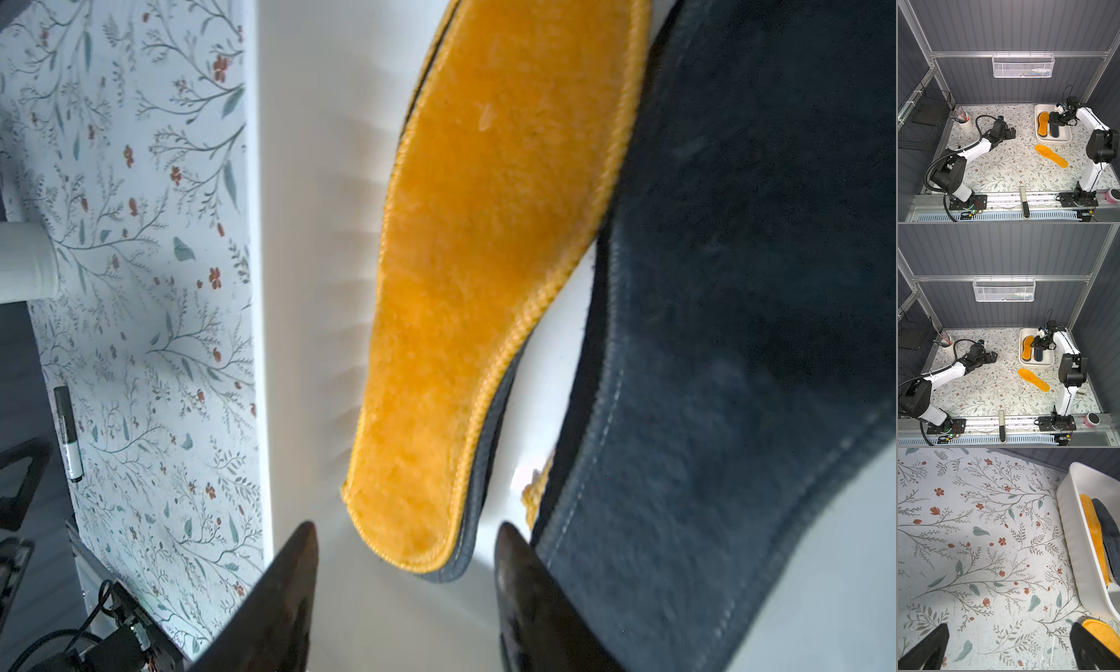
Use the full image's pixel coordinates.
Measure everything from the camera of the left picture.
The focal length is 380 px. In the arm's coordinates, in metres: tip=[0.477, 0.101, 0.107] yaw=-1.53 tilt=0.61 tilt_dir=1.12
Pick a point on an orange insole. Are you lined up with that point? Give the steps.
Orange insole: at (481, 262)
Spot straight below the gripper: (516, 416)
Gap right in the picture ≈ -0.005 m
Gap up in the picture ≈ 0.065 m
Picture right, in the arm's axes = (cos(yaw), sin(yaw)) = (cos(-1.53), sin(-1.53)) = (0.041, -0.999)
Picture up, in the arm's axes = (-sin(yaw), cos(yaw)) = (0.999, 0.041)
Move = gap right · picture right + gap up · picture up = -0.005 · (0.041, -0.999) + 0.065 · (0.999, 0.041) = (0.065, 0.008) m
Goal = tip + move = (0.477, 0.101) + (0.065, 0.008) = (0.542, 0.109) m
Distance to move = √(0.065² + 0.008²) = 0.065 m
Lined up (within 0.02 m)? 0.065 ≥ 0.02, so no
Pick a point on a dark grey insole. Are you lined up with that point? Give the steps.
Dark grey insole: at (760, 291)
Spot straight below the gripper: (516, 416)
Gap right in the picture ≈ 0.068 m
Gap up in the picture ≈ 0.059 m
Picture right, in the arm's axes = (cos(yaw), sin(yaw)) = (cos(-1.53), sin(-1.53)) = (0.041, -0.999)
Picture up, in the arm's axes = (-sin(yaw), cos(yaw)) = (0.999, 0.041)
Move = gap right · picture right + gap up · picture up = 0.068 · (0.041, -0.999) + 0.059 · (0.999, 0.041) = (0.062, -0.066) m
Goal = tip + move = (0.477, 0.101) + (0.062, -0.066) = (0.539, 0.035) m
Distance to move = √(0.062² + (-0.066)²) = 0.091 m
Lined up (within 0.02 m)? 0.091 ≥ 0.02, so no
